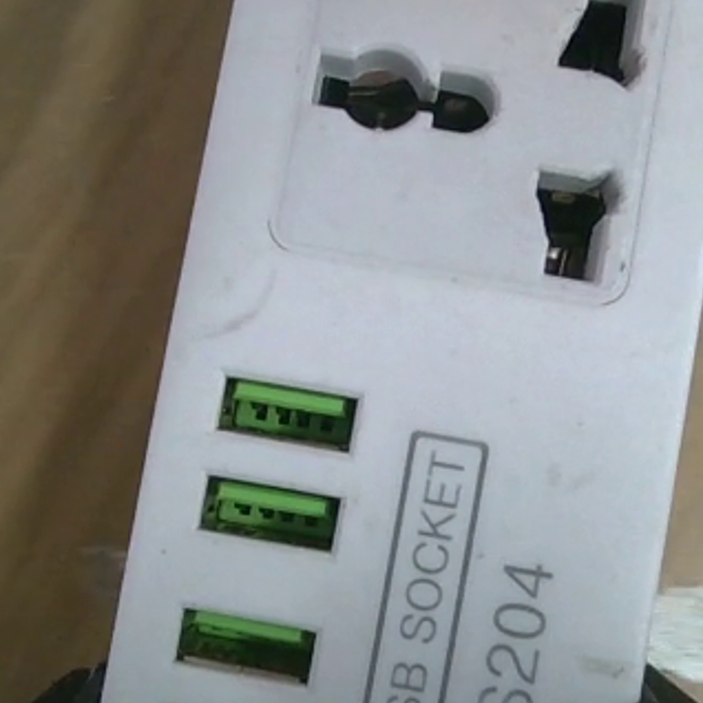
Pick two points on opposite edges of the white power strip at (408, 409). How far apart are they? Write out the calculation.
Actual span ≈ 4.8 cm
Edges: (164, 369), (674, 454)
Span in pixels = √((674 − 164)² + (454 − 369)²) = 517 px
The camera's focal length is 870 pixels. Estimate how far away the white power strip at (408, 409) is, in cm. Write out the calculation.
Depth = focal length × actual span / span in pixels = 870 × 4.8 / 517 = 8.1 cm
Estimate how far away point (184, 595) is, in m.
0.080
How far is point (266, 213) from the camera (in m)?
0.080
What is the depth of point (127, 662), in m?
0.080
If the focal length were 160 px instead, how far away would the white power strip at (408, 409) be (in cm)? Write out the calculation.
Depth = focal length × actual span / span in pixels = 160 × 4.8 / 517 = 1.5 cm
